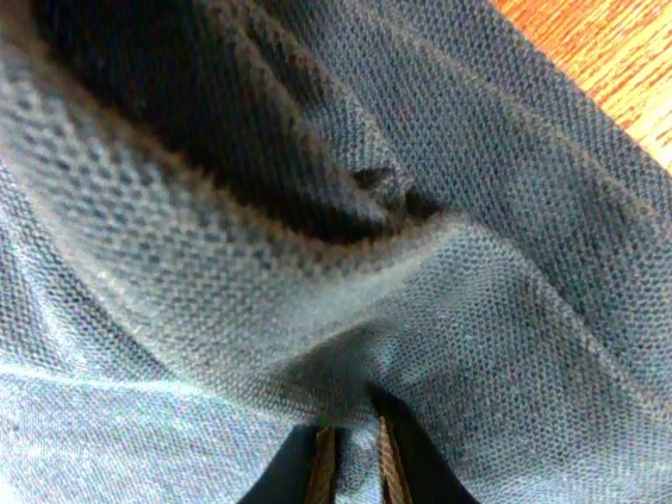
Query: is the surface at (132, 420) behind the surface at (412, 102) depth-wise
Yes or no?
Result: yes
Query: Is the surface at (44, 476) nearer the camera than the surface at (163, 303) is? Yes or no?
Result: no
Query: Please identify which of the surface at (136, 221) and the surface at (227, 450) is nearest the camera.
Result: the surface at (136, 221)
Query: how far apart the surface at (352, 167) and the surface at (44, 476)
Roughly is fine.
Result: 5 inches
